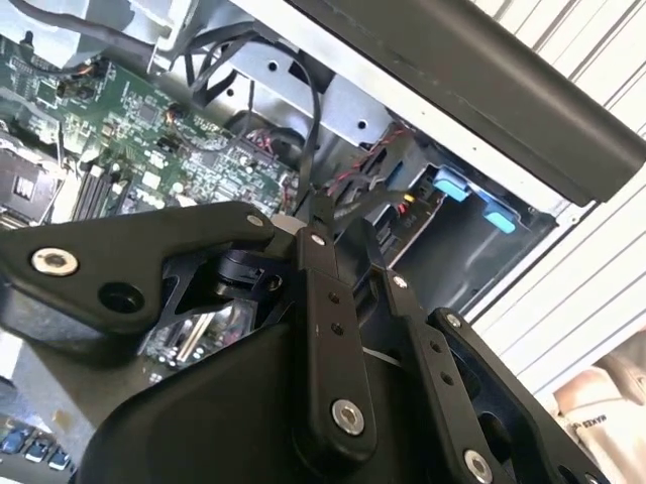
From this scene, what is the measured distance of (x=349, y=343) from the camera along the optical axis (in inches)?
3.16

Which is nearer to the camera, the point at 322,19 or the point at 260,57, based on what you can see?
the point at 322,19

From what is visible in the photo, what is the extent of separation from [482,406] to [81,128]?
13.94 inches

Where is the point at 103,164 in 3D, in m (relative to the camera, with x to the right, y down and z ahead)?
(-0.186, -0.065, 0.336)

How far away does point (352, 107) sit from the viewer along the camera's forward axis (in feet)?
0.767

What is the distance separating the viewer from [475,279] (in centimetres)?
23.3

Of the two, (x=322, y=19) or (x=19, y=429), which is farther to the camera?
(x=19, y=429)

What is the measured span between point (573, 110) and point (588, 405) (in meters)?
0.594

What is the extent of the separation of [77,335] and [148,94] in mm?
297

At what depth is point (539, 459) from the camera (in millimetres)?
79

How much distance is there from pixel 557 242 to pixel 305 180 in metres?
0.142

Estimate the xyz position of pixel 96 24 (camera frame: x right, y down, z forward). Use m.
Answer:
(-0.128, -0.123, 0.224)

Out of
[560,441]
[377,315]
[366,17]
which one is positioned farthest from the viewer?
[366,17]

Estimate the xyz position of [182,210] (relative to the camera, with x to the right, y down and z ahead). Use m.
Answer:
(-0.034, -0.008, 0.096)

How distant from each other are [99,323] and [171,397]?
0.63 inches

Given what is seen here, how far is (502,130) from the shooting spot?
16.7 centimetres

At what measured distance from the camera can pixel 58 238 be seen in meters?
0.070

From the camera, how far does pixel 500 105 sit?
16.3cm

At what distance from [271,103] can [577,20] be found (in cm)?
23.7

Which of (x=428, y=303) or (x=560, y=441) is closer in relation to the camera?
(x=560, y=441)

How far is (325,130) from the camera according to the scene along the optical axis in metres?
0.330

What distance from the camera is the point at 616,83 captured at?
0.312 m

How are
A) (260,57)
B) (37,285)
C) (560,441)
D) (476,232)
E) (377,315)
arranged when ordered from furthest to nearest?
(476,232), (260,57), (377,315), (560,441), (37,285)
